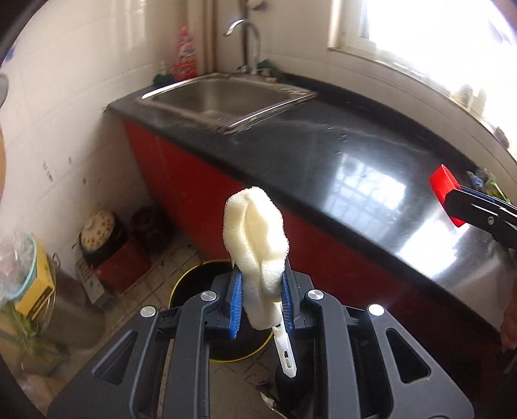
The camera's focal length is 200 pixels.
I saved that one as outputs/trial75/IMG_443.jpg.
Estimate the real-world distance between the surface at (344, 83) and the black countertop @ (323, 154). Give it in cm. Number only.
43.2
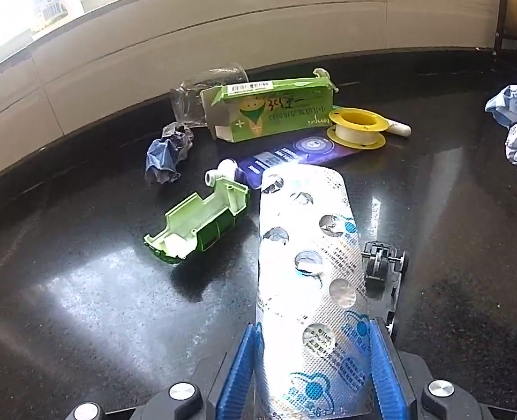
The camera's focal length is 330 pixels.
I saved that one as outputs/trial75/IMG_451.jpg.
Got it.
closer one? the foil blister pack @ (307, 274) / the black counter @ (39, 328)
foil blister pack
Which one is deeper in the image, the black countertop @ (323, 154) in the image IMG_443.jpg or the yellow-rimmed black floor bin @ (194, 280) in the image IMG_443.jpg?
yellow-rimmed black floor bin
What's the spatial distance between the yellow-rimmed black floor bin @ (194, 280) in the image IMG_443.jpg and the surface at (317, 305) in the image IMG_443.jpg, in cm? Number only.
48.5
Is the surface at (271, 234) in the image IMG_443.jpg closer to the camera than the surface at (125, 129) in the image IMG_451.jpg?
yes
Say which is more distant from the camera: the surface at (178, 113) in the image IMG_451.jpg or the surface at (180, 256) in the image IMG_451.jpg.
surface at (178, 113) in the image IMG_451.jpg
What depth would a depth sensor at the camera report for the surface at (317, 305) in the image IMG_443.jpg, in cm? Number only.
6.6
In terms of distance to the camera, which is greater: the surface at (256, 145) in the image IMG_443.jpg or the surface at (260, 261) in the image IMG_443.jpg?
surface at (256, 145) in the image IMG_443.jpg
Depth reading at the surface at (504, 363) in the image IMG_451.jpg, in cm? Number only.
12.7
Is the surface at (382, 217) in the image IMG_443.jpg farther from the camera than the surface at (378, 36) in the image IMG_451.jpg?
no
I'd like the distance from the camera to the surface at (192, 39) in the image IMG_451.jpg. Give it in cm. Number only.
34.7
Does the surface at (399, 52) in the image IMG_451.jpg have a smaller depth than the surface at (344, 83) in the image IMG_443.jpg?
yes
